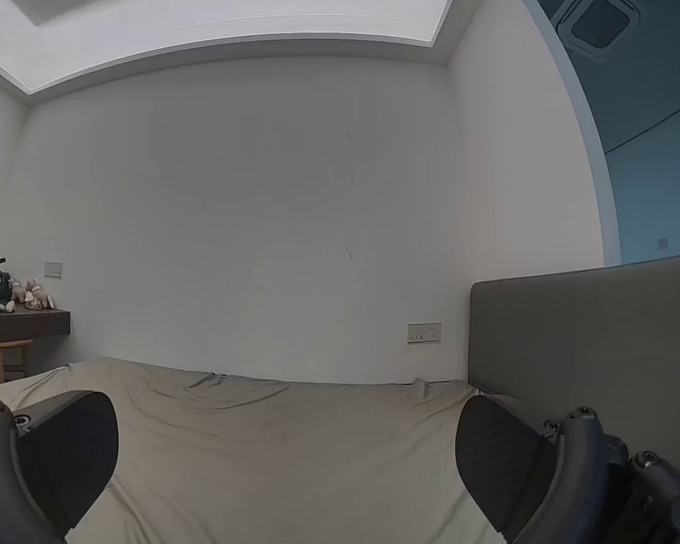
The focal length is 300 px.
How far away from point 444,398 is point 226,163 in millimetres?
1557

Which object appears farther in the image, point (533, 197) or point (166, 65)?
point (166, 65)

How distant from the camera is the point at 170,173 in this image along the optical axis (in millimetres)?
1432

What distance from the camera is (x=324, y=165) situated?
1508 millimetres

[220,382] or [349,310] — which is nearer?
[220,382]

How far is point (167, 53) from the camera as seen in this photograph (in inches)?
52.80

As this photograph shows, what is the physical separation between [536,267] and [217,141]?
1660mm

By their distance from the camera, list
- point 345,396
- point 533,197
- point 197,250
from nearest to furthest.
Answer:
point 533,197
point 345,396
point 197,250

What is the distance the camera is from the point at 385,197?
152.5 centimetres

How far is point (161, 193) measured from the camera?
4.664 feet

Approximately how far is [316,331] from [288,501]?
3.116 feet

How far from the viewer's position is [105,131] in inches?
55.31

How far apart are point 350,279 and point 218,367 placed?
0.796 metres

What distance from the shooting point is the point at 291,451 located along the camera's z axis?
755 mm

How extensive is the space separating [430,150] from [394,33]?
0.767 m

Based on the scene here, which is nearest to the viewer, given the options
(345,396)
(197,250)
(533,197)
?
(533,197)

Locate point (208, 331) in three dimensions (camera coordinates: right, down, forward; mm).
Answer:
(-649, 309, 1404)

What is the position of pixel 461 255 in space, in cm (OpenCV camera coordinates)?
(64.7, -8.1, 154.2)

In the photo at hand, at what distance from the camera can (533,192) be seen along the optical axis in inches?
41.35

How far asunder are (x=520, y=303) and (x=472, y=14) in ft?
4.863

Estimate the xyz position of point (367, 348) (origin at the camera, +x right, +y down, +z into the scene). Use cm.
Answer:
(14.1, 37.7, 147.2)

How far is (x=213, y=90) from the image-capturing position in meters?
1.485

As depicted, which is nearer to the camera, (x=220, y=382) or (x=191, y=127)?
(x=220, y=382)
